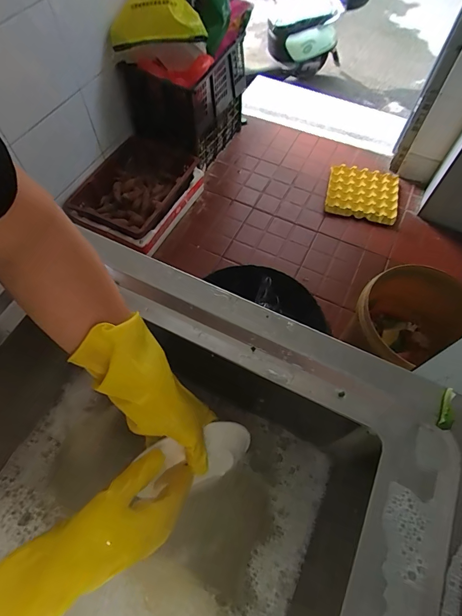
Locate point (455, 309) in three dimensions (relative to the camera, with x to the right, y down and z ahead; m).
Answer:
(0.652, 0.005, 1.018)

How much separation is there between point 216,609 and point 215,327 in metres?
0.344

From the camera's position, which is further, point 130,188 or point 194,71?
point 130,188

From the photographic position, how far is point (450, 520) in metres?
0.318

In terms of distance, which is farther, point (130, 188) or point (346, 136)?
point (346, 136)

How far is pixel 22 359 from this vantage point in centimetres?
48.3

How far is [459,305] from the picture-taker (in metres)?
1.005

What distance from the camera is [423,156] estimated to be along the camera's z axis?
1.564 metres

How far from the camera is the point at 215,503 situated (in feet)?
1.586

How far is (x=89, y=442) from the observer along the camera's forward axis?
0.511 meters

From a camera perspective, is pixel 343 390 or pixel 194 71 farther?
pixel 194 71

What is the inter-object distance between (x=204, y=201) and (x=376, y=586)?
1.390 m

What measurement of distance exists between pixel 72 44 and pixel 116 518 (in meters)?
1.423

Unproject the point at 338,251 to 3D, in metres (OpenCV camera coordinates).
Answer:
(0.426, -0.226, 1.390)

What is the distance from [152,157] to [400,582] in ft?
4.943

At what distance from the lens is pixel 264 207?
150.0 centimetres

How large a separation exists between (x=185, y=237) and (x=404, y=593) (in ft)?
4.266

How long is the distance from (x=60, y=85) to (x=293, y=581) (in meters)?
1.529

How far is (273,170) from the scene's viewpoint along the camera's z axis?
5.245 feet

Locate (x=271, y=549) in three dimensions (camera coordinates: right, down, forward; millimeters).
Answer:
(52, 312, 452)

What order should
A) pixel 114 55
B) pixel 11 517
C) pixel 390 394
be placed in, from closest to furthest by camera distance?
pixel 390 394 < pixel 11 517 < pixel 114 55

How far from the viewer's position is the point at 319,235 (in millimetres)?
1439

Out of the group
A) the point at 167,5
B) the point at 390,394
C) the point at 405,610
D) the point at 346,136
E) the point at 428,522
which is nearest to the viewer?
the point at 405,610
